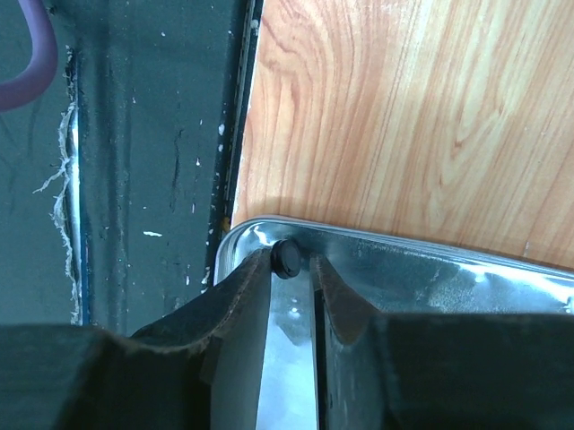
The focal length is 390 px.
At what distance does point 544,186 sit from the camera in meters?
0.136

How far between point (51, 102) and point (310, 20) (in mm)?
111

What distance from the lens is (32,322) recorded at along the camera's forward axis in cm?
20.6

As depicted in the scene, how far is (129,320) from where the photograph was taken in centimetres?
19.7

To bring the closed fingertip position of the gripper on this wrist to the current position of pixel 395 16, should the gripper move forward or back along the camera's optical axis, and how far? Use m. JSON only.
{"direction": "back", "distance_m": 0.021}

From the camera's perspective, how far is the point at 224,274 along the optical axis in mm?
169

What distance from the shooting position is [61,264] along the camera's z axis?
0.188 m

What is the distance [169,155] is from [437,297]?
125 millimetres

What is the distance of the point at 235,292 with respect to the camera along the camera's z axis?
0.102 meters

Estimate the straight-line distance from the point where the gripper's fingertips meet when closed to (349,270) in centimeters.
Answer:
2.7

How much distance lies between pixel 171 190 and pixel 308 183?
0.060m

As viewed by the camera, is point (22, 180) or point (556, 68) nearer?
point (556, 68)

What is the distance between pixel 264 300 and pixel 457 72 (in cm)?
10.5

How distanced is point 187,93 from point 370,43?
7.2cm

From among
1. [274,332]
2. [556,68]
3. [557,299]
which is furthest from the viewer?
[274,332]

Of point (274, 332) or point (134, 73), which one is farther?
point (274, 332)

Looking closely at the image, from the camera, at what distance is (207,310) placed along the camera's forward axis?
9.0 cm

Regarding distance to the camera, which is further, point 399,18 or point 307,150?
point 307,150

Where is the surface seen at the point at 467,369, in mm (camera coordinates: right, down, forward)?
(15, 13, 31)

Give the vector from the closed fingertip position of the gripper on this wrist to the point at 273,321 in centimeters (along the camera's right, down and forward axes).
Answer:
(-0.7, 3.1, 2.4)

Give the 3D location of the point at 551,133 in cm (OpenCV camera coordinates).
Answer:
(9.3, -2.9, 13.0)

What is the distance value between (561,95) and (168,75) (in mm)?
143

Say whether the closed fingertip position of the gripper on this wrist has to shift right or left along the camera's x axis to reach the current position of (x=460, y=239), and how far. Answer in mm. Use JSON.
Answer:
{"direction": "right", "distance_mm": 68}

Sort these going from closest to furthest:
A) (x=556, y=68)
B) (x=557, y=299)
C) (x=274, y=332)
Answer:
(x=556, y=68) < (x=557, y=299) < (x=274, y=332)

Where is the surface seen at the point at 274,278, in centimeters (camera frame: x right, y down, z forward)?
(-0.5, 2.7, 16.5)

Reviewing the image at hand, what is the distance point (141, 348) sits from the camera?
4.3cm

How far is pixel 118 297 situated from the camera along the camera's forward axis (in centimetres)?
19.3
